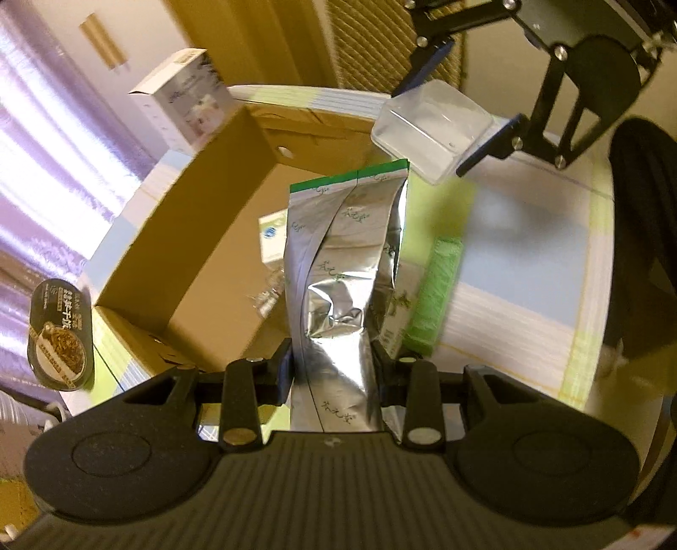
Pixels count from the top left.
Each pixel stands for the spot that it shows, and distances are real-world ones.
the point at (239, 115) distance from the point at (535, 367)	45.9 centimetres.
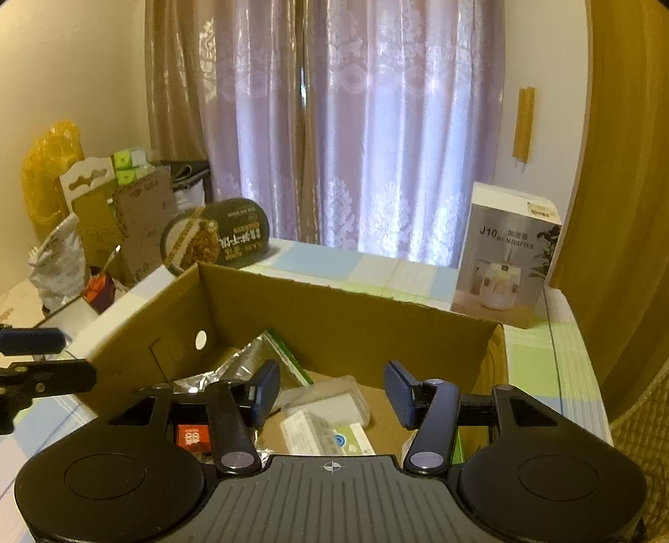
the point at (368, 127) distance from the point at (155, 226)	100.0 centimetres.
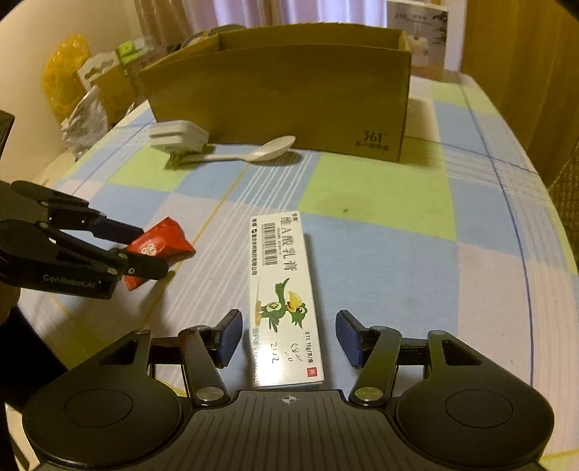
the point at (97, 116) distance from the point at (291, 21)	112.5 centimetres.
